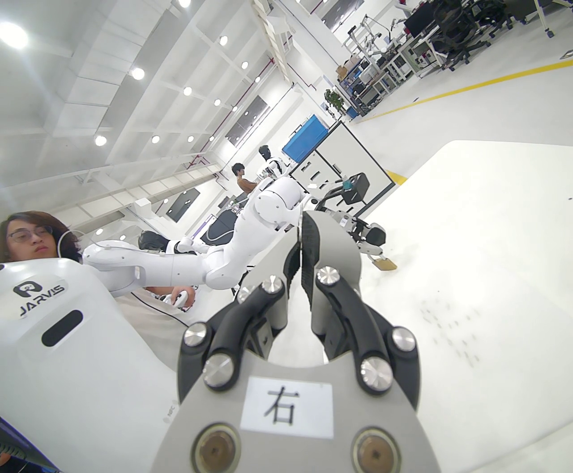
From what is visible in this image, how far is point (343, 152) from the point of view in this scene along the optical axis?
2.275 meters

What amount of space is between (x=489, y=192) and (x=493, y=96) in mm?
2464

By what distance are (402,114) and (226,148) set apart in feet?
15.662

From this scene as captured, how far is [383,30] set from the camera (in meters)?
4.860

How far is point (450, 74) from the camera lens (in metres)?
3.234

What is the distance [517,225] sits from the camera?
0.308 m

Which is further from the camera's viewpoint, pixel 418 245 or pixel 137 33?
pixel 137 33

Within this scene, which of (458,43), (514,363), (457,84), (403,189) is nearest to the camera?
(514,363)

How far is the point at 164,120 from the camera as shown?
181.04 inches

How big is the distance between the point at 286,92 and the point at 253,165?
227.6 centimetres

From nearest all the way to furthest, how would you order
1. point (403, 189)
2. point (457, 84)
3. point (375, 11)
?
point (403, 189)
point (457, 84)
point (375, 11)

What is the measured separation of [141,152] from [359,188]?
5.742 metres

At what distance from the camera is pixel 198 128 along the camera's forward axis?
19.545 ft

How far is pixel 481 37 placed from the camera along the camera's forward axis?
3082 mm

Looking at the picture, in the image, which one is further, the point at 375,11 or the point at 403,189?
the point at 375,11

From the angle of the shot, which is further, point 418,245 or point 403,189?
point 403,189

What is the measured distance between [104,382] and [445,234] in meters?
0.661

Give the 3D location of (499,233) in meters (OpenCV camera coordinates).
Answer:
(0.326, 0.014, 0.325)

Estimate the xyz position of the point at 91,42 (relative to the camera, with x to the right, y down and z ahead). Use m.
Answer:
(-2.574, -2.314, 2.369)

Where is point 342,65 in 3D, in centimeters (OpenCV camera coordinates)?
(117.2, -372.9, 490.7)

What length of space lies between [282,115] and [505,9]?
4.823 m

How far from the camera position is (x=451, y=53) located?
3.317 m

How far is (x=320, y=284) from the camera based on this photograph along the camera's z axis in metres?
0.085
